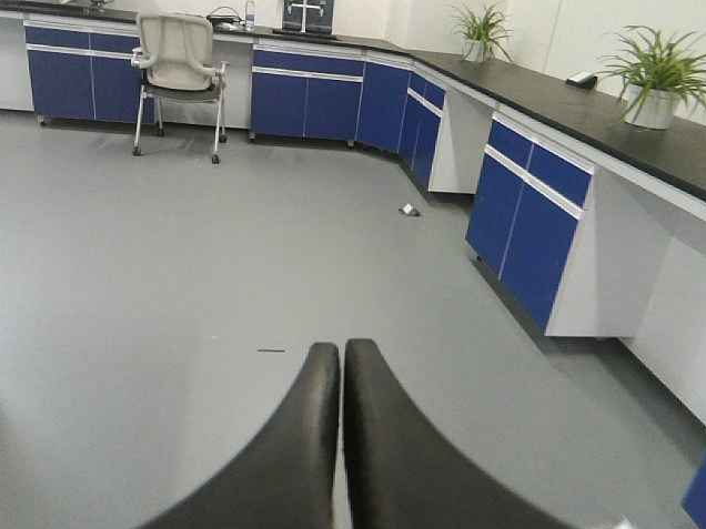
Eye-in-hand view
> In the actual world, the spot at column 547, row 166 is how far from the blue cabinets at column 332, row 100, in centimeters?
A string stretched from the spot at column 547, row 166 to the blue cabinets at column 332, row 100 would measure 233.9 centimeters.
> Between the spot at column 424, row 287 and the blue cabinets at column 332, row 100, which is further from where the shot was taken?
Out of the blue cabinets at column 332, row 100 and the spot at column 424, row 287, the one further from the camera is the blue cabinets at column 332, row 100.
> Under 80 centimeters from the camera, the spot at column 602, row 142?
no
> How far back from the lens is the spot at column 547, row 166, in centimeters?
The spot at column 547, row 166 appears at a camera distance of 188.1 centimeters.
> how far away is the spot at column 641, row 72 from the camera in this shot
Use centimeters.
Relative to the camera, the spot at column 641, row 72 sits at a depth of 187.9 centimeters.
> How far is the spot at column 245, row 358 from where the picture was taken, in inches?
From the lens, the spot at column 245, row 358 is about 67.0 inches away.
